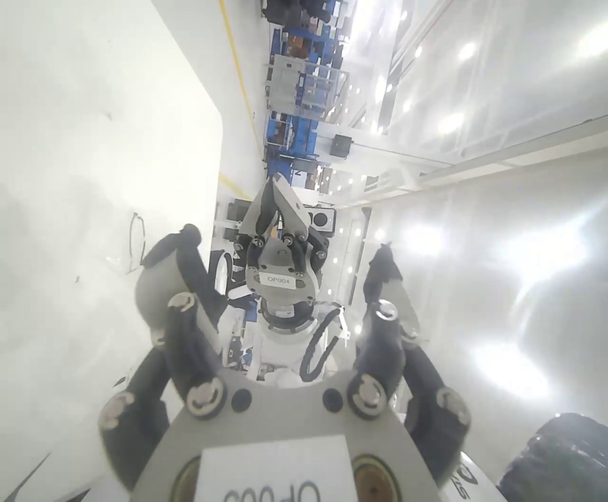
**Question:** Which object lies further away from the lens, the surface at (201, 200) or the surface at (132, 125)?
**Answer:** the surface at (201, 200)

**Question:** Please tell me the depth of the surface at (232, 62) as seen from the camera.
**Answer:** about 2.50 meters

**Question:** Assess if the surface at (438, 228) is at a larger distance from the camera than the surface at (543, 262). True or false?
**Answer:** true

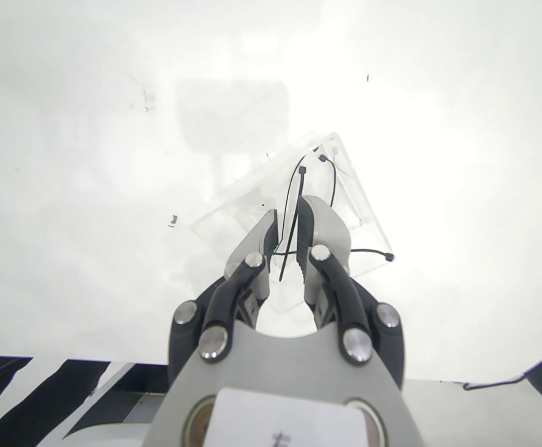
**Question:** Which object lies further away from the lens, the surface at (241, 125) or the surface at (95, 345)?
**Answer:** the surface at (95, 345)

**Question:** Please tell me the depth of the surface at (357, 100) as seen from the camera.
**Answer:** about 0.12 meters

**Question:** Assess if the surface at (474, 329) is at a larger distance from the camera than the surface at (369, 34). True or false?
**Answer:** true

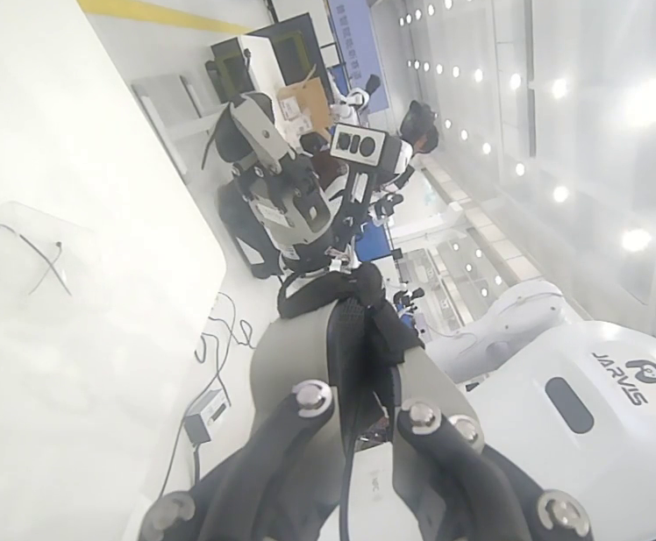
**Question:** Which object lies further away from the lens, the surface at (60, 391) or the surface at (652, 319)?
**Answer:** the surface at (652, 319)

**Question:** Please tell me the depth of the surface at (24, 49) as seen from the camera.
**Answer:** about 0.54 meters

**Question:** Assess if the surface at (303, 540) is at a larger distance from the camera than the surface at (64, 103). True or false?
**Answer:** false

